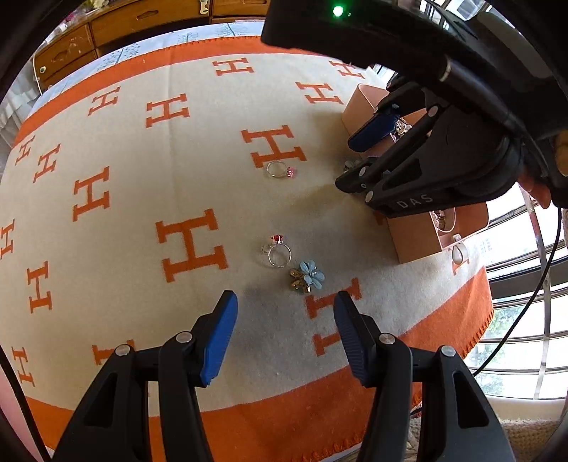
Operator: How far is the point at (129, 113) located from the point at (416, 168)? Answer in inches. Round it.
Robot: 10
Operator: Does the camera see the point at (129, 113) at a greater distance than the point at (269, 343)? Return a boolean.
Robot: True
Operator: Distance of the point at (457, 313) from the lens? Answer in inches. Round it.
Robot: 7
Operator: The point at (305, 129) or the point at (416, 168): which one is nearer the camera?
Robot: point at (416, 168)
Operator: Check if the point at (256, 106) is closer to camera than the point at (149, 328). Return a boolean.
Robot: False
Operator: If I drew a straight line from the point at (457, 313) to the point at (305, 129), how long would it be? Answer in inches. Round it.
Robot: 10
